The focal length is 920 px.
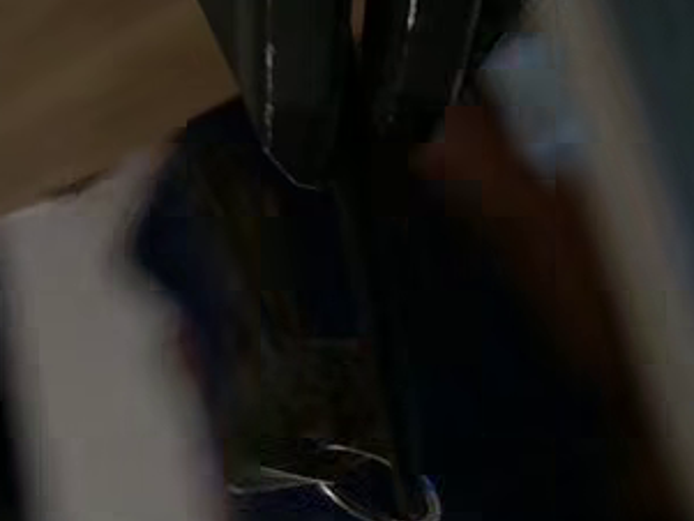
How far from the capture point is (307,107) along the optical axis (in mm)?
85

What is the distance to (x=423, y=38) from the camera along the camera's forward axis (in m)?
0.077

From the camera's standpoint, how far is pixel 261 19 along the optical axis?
75 millimetres

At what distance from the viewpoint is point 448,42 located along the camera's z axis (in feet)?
0.255

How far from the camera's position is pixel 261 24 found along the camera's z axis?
76mm

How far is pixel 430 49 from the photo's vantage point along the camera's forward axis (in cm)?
7.8

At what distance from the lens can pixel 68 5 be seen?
0.425 m
